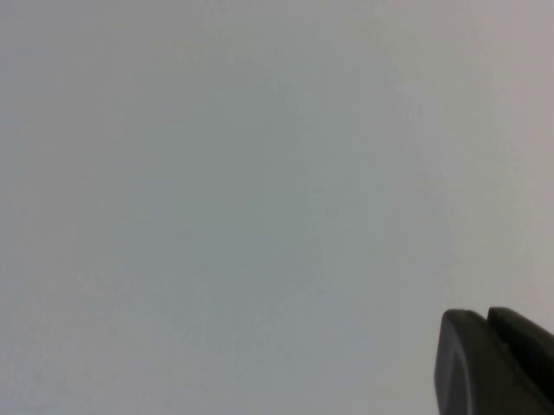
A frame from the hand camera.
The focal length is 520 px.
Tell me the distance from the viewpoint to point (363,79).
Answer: Around 50.0 cm.
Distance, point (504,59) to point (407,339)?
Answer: Around 28.1 cm.
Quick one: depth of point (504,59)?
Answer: Around 49.5 cm.
